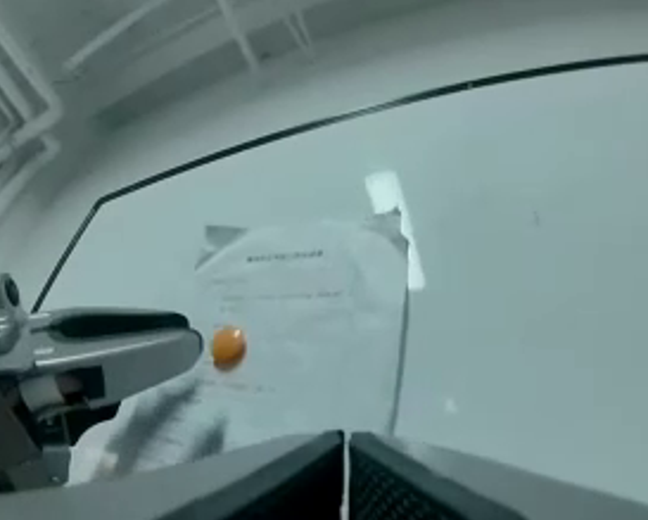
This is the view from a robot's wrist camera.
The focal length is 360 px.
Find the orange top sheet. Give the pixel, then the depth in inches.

can't see any orange top sheet

Between the spot at pixel (74,110) and the spot at pixel (105,414), which is further from where the shot was taken?

spot at pixel (74,110)

